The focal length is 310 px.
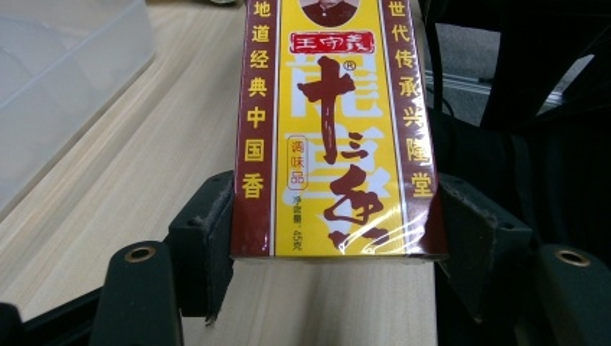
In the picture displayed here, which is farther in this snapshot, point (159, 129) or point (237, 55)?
point (237, 55)

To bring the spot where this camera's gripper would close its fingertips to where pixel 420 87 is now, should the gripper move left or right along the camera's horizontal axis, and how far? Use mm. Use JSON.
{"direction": "right", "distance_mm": 23}

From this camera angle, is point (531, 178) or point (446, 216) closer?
point (446, 216)

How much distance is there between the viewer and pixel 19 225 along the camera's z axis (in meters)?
0.167

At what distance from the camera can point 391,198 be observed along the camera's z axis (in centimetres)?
8.0

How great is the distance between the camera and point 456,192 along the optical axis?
7.7 cm

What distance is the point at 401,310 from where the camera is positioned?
15.5cm

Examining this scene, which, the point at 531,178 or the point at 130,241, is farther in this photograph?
the point at 531,178

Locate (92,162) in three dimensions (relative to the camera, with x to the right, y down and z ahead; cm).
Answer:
(-13.4, -0.7, 19.5)

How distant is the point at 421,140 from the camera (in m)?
0.084

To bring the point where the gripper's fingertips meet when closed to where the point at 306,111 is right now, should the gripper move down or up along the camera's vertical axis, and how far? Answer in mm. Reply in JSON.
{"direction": "up", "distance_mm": 24}

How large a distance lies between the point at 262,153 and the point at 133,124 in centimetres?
17.4

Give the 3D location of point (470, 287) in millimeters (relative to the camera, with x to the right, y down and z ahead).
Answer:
(38, 26, 72)

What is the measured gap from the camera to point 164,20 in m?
0.297

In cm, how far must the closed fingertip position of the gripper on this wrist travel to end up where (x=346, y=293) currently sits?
7.0

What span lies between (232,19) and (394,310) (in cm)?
28.9

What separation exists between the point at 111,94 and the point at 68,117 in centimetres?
4.0

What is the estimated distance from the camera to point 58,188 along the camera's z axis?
0.183 metres

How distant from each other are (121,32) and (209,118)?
3.18 inches

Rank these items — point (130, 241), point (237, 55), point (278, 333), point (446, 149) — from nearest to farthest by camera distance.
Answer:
point (278, 333) → point (130, 241) → point (237, 55) → point (446, 149)

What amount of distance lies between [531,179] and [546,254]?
261 millimetres

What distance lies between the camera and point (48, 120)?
0.176 metres

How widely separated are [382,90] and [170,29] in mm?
271

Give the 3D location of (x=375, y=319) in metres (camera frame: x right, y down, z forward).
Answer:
(0.034, 0.071, 0.152)

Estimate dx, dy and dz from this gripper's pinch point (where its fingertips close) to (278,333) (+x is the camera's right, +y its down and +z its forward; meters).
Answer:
(-0.022, 0.067, 0.032)

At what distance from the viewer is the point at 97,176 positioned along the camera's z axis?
0.620 ft

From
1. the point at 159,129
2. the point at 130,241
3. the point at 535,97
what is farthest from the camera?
the point at 535,97
